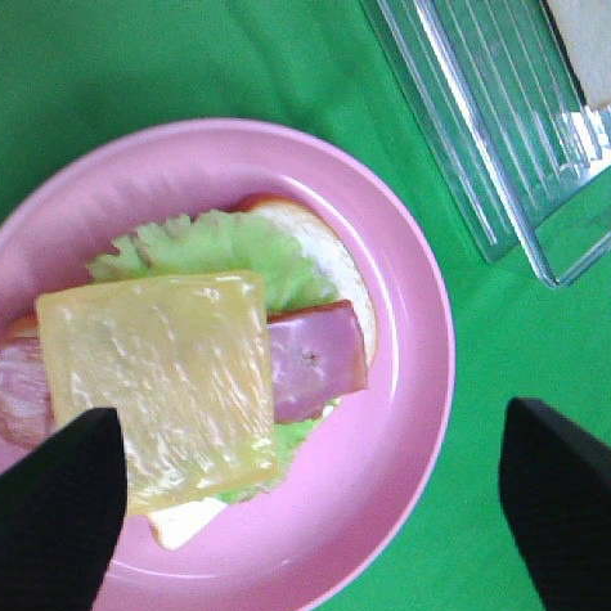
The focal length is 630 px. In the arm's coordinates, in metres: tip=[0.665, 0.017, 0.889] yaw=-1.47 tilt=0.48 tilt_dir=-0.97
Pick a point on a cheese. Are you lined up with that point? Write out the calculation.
Cheese: pixel (167, 350)
Going straight down, the gripper lands at: (158, 320)
Error right in the picture ≈ 0.004 m
Error up in the picture ≈ -0.011 m
Picture right, in the arm's axes = (cos(yaw), sin(yaw)) = (cos(-1.47), sin(-1.47)) = (0.101, -0.995)
Picture up, in the arm's axes = (-sin(yaw), cos(yaw)) = (0.995, 0.101)
Move = error right × picture right + error up × picture up = 0.004 × (0.101, -0.995) + (-0.011) × (0.995, 0.101) = (-0.011, -0.005) m
Goal = tip + move = (0.665, 0.017) + (-0.011, -0.005) = (0.654, 0.012) m
Distance to move = √((-0.011)² + (-0.005)²) = 0.012 m
Lined up (within 0.02 m)? 0.012 < 0.02, so yes
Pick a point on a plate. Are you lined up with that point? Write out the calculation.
Plate: pixel (277, 553)
Going straight down, the gripper lands at: (158, 320)
Error right in the picture ≈ 0.058 m
Error up in the picture ≈ -0.116 m
Picture right, in the arm's axes = (cos(yaw), sin(yaw)) = (cos(-1.47), sin(-1.47)) = (0.101, -0.995)
Picture up, in the arm's axes = (-sin(yaw), cos(yaw)) = (0.995, 0.101)
Move = error right × picture right + error up × picture up = 0.058 × (0.101, -0.995) + (-0.116) × (0.995, 0.101) = (-0.110, -0.069) m
Goal = tip + move = (0.665, 0.017) + (-0.110, -0.069) = (0.555, -0.052) m
Distance to move = √((-0.110)² + (-0.069)²) = 0.130 m
Lined up (within 0.02 m)? 0.130 ≥ 0.02, so no
